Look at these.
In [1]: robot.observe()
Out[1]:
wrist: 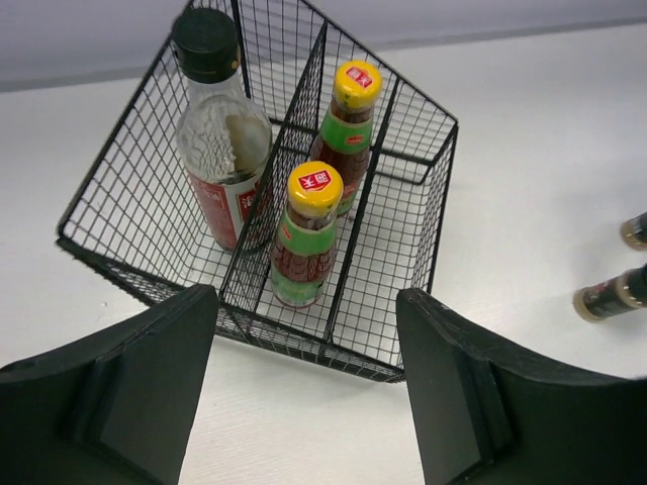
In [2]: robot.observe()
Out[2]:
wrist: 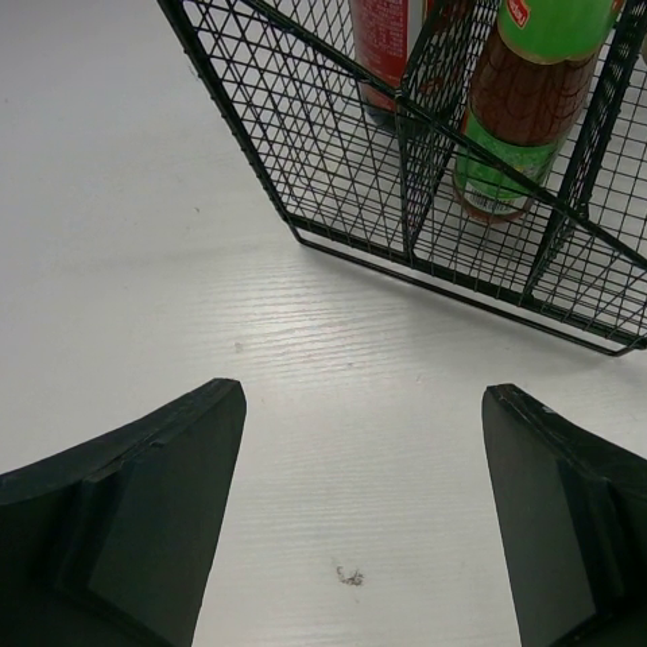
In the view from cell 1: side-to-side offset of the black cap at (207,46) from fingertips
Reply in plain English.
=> It comes to 49 mm to the left.
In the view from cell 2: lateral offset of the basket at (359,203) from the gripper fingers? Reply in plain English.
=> Just about 9 mm to the left.
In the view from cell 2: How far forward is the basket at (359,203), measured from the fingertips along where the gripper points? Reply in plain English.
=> 208 mm in the pointing direction.
